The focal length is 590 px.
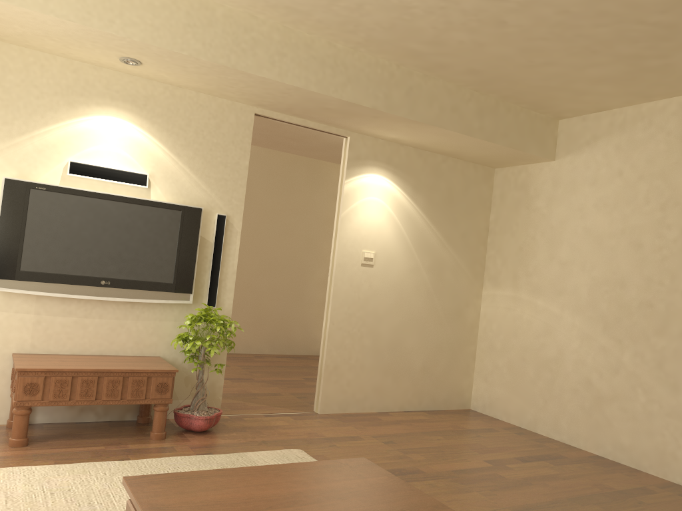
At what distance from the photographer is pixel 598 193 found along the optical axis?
527cm

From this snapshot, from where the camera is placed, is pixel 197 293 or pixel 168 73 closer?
pixel 168 73

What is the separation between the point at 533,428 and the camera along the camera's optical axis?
5591mm

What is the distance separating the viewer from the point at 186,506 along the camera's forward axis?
76.0 inches

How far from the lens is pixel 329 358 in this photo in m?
5.39

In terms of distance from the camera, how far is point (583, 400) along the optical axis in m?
5.17

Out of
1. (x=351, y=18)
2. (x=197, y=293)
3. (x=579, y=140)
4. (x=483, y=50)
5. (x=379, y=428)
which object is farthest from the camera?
(x=579, y=140)

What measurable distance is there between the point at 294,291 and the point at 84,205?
4835mm

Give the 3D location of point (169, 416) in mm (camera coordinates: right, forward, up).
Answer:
(-1353, 4659, -1274)

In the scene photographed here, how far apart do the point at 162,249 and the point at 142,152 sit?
0.76 meters

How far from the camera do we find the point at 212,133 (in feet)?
15.6

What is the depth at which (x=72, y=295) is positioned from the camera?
4170 mm

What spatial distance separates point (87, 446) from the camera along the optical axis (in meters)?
3.81

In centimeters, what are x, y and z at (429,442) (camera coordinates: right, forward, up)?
(72, 480, -152)

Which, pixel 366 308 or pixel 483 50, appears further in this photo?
pixel 366 308

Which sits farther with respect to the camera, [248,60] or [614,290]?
[614,290]

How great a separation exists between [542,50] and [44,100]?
11.5ft

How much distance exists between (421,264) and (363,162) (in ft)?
3.93

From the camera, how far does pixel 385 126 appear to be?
201 inches

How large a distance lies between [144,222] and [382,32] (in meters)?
2.21

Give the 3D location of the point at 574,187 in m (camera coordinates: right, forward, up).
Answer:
(2.17, 5.49, 0.63)

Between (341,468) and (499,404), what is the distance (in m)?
3.91

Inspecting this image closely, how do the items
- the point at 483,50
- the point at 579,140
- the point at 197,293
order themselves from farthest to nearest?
1. the point at 579,140
2. the point at 197,293
3. the point at 483,50
